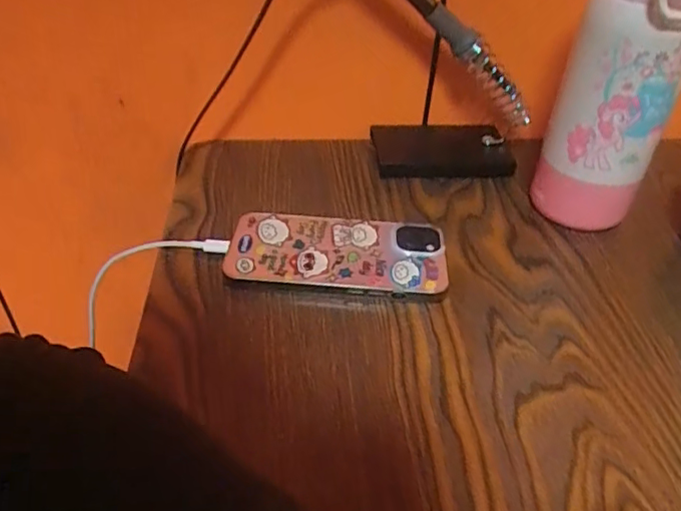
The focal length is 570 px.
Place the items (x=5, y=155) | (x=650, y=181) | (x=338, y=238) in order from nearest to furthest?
1. (x=338, y=238)
2. (x=650, y=181)
3. (x=5, y=155)

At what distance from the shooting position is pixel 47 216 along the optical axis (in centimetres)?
64.6

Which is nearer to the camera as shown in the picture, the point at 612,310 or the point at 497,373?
the point at 497,373

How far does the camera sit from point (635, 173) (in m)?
0.367

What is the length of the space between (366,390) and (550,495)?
10.0cm

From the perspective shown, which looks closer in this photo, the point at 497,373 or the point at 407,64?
the point at 497,373

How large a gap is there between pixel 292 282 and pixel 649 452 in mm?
211

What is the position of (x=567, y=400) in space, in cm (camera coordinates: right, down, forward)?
(11.9, 7.6, 29.9)

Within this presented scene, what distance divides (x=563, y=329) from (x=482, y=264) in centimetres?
6.6

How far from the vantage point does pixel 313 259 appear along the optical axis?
0.360m

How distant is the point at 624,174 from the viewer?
0.367 metres

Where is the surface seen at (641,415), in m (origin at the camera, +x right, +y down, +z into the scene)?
(0.157, 0.083, 0.295)

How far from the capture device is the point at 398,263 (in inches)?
13.99

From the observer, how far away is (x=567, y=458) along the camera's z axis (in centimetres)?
27.5

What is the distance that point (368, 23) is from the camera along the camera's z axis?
488 mm

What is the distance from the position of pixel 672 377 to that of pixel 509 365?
3.56 inches

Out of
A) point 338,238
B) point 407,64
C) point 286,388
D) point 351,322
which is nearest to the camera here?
point 286,388

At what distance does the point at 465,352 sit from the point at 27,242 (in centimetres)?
57.8

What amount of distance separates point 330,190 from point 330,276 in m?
0.071

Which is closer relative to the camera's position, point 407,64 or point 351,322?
point 351,322

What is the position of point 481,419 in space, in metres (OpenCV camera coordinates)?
(0.072, 0.084, 0.290)

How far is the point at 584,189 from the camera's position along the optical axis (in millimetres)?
379

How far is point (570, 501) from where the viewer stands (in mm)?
259
